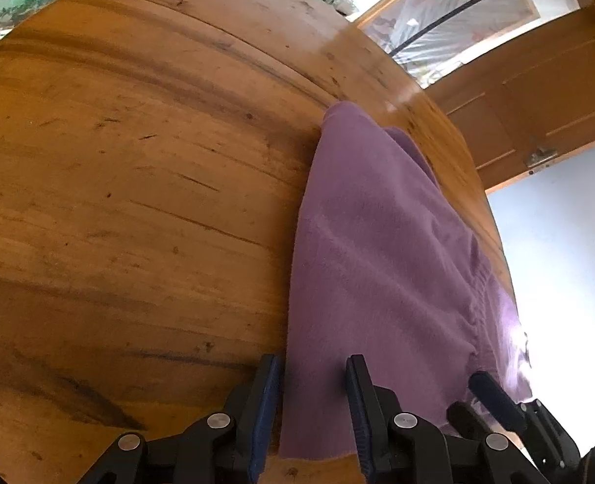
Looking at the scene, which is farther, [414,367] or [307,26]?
[307,26]

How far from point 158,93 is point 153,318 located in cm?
12.1

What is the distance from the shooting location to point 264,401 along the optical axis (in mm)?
86

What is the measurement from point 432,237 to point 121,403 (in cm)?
19.3

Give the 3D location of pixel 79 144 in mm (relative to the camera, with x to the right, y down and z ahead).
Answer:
(-97, -47, 104)

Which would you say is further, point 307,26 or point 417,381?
point 307,26

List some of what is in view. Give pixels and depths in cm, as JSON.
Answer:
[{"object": "tabletop", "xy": [97, 193], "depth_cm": 10.4}]

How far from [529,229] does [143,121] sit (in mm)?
1700

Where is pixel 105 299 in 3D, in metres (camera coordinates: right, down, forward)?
(-0.070, 0.018, 0.092)

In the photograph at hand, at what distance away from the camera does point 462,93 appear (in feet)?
5.059

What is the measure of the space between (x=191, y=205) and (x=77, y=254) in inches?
2.19

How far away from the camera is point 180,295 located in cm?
11.1

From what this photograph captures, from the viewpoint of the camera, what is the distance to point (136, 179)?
4.61 inches

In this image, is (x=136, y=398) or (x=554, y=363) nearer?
(x=136, y=398)

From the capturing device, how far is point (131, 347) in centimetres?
9.1

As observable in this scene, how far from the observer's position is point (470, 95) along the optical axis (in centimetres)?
148.2

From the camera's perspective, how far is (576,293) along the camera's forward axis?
0.972 meters

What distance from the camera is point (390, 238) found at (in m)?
0.167
